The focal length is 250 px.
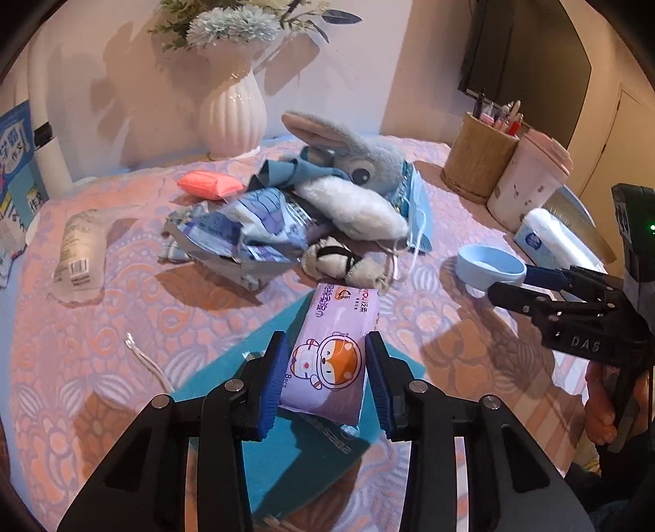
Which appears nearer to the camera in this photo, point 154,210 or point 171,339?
point 171,339

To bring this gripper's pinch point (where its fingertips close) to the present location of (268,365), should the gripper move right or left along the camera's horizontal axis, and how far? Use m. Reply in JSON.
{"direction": "left", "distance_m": 0.020}

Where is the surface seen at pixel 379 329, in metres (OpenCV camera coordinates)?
(0.037, 0.038, 0.164)

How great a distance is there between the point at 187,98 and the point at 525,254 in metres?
0.528

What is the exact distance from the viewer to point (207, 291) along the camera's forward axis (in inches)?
6.45

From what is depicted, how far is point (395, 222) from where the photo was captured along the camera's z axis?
176 mm

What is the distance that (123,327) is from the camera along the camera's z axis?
0.432 ft

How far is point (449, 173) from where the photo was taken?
0.322m

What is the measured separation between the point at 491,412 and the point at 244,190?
25.8 cm

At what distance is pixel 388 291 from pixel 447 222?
14.2 centimetres

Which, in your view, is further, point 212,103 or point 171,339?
point 212,103

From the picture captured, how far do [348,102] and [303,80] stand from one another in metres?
0.101

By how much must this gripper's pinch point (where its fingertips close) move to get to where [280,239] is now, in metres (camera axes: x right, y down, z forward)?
(-0.026, -0.054, 0.015)

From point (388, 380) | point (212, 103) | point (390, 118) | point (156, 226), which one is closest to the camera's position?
point (388, 380)

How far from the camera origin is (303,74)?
1.044 ft

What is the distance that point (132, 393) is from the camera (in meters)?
0.106

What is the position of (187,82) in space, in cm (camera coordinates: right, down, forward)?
(-20.4, -28.4, 25.1)

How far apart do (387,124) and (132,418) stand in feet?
1.939

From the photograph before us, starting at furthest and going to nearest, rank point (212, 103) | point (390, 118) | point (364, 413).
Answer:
point (390, 118) > point (212, 103) > point (364, 413)

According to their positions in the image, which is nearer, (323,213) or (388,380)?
(388,380)

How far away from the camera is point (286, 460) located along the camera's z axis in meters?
0.093

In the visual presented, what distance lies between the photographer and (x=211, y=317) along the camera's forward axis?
0.152 m

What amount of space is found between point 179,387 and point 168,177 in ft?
0.818

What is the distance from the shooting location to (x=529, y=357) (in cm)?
15.7

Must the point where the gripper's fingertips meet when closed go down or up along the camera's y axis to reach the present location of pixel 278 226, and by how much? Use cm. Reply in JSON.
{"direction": "up", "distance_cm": 6.2}

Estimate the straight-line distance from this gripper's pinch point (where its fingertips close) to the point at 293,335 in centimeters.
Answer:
2.4

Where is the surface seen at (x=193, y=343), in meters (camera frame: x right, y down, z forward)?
(-0.082, 0.044, 0.138)
